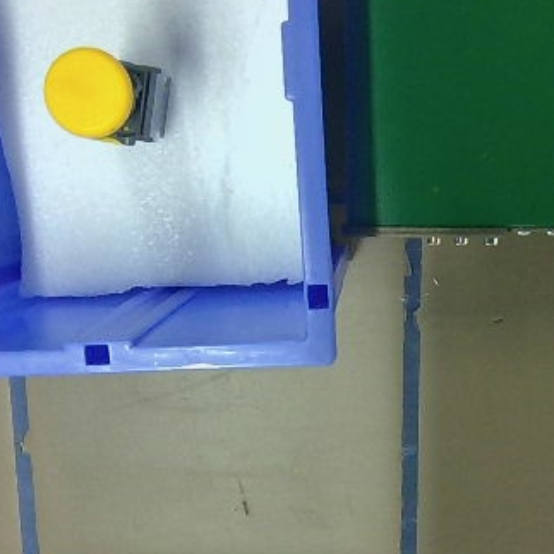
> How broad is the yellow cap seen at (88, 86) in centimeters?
3.8 centimetres
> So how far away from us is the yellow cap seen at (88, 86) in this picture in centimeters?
34.4 centimetres
